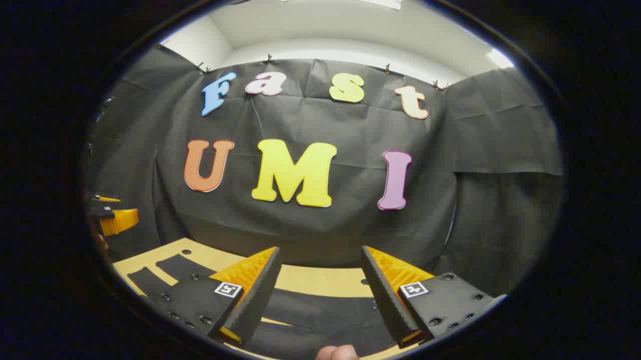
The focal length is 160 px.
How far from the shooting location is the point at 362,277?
1.979ft

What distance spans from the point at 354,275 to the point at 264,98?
1.09m

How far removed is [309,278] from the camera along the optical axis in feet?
1.89

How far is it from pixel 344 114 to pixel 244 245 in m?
0.89

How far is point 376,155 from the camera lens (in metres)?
0.70

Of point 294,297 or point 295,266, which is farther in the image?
point 295,266

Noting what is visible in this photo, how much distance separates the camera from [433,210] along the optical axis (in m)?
0.70

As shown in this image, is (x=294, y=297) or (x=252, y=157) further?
(x=252, y=157)

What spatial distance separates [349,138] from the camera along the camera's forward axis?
2.307 ft

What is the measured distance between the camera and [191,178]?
0.59m

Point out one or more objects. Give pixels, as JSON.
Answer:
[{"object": "jeans", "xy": [320, 313]}]

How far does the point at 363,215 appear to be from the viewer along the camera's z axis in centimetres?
68.1

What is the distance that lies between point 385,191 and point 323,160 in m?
0.32

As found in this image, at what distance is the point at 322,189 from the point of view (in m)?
0.67

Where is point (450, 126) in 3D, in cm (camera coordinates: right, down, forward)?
(85.6, -43.3, 72.7)

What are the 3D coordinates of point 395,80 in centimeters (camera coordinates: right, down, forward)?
(50.4, -79.3, 76.8)

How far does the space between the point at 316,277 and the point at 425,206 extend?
0.67m
